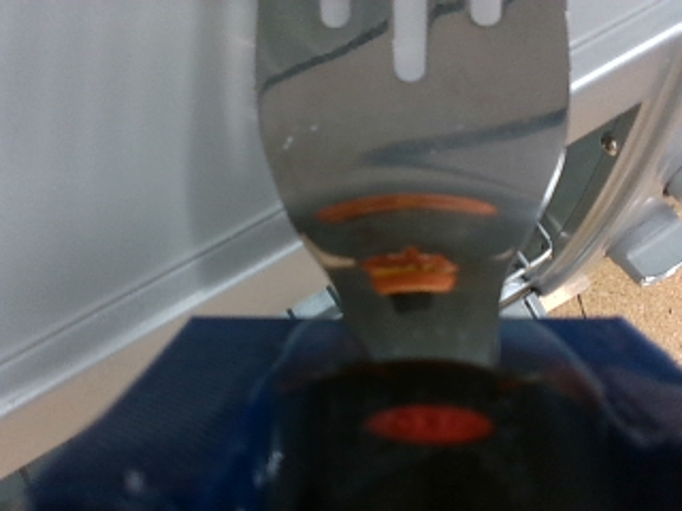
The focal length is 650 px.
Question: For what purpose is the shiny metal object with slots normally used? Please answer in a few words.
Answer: Turning and lifting food

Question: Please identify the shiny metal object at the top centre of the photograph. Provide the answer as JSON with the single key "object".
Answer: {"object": "slotted spatula"}

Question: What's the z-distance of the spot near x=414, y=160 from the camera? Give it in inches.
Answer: 3.6

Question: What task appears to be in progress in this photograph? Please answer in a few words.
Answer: Gripping a kitchen utensil

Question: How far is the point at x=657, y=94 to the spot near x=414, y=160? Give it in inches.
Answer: 5.1

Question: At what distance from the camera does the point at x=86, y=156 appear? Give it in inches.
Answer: 5.5

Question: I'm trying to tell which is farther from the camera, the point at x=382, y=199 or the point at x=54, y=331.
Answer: point at x=54, y=331

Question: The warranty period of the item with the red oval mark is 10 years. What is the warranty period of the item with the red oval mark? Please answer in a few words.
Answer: 10 years

